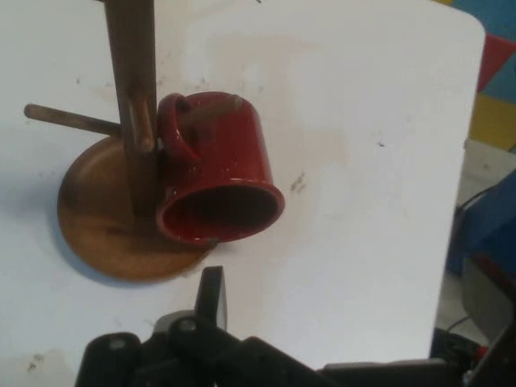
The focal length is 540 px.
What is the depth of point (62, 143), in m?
0.515
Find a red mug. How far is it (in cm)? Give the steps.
Position in the image: (223, 198)
Edge pixels: (220, 92), (220, 241)
Apparent size = 241 - 92 = 149 px
Physical size: about 12.7 cm
Depth = focal length * physical size / apparent size = 540 * 12.7 / 149 = 46.0 cm
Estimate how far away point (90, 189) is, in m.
0.481
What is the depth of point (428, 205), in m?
0.543
